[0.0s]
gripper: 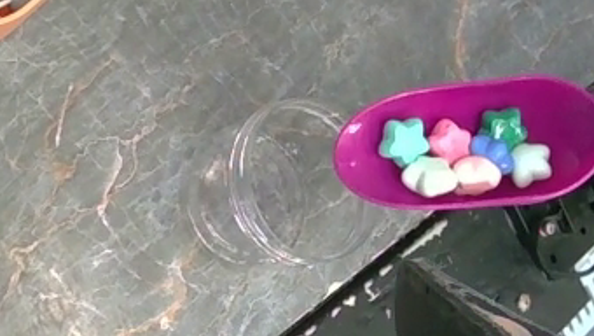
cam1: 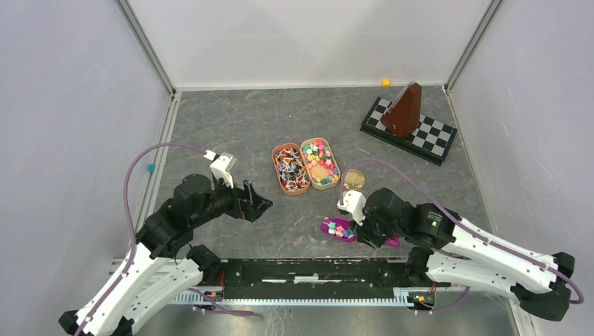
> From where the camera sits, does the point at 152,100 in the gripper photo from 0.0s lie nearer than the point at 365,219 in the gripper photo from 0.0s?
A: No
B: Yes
B: Yes
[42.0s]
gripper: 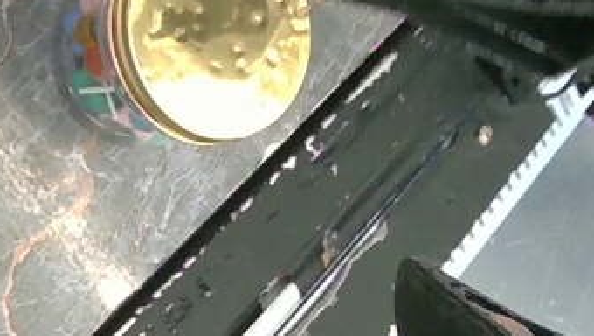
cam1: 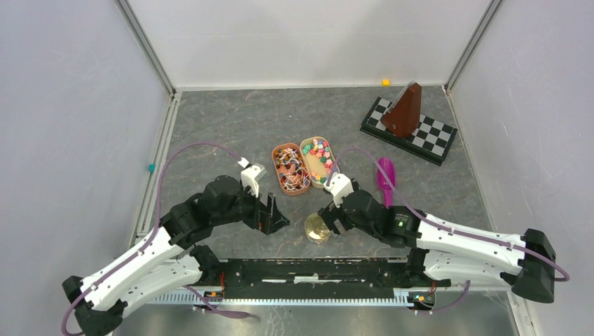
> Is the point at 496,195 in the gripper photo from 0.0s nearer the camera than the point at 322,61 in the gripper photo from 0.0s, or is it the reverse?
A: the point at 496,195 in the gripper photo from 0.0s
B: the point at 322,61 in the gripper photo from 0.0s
A: the point at 496,195 in the gripper photo from 0.0s
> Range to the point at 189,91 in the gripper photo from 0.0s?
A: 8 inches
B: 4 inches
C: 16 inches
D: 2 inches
C: 16 inches
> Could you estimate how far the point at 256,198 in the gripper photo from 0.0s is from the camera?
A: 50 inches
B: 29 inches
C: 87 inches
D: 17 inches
D: 17 inches
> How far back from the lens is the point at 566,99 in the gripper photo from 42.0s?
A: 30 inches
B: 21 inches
B: 21 inches
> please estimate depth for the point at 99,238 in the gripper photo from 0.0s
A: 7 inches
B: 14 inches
B: 14 inches
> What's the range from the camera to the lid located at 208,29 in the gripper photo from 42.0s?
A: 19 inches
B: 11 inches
B: 11 inches
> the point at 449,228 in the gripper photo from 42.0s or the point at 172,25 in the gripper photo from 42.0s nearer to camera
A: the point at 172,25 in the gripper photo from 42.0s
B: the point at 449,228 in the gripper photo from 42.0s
A: the point at 172,25 in the gripper photo from 42.0s
